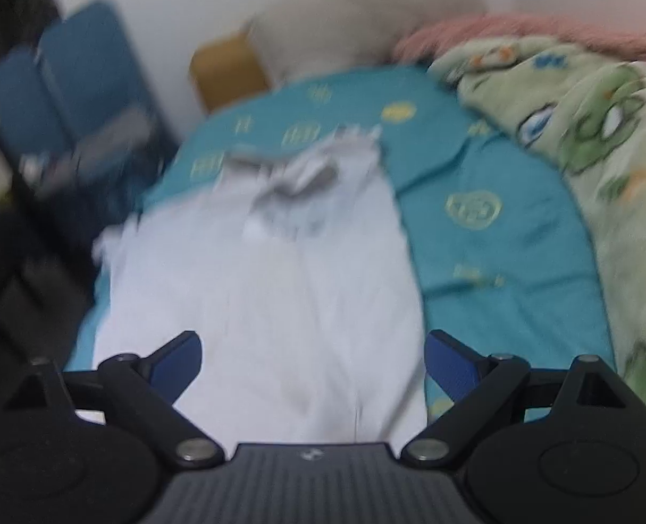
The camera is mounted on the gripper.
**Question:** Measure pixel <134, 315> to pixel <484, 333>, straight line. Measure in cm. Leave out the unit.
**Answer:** 42.3

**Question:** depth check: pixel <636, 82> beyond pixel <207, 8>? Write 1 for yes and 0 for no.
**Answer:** 0

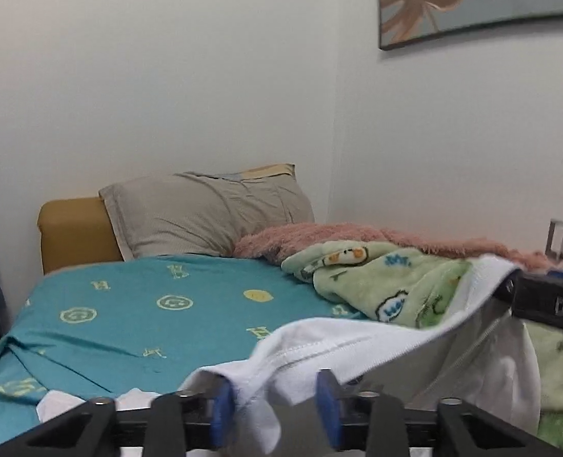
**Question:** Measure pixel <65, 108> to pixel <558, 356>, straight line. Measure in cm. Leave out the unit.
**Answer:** 144.2

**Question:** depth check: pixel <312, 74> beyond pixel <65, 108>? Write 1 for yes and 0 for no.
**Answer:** 1

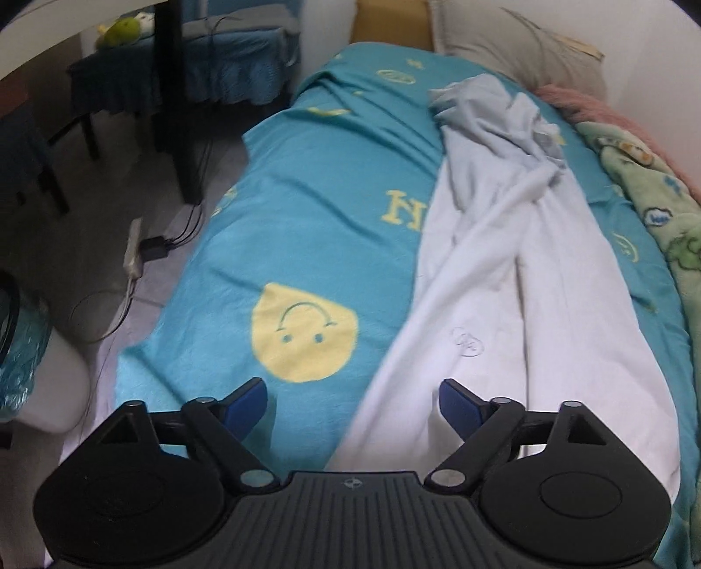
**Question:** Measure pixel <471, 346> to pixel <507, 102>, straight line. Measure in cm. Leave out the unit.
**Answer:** 36.3

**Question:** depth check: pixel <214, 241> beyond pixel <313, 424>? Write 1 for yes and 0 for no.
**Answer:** 1

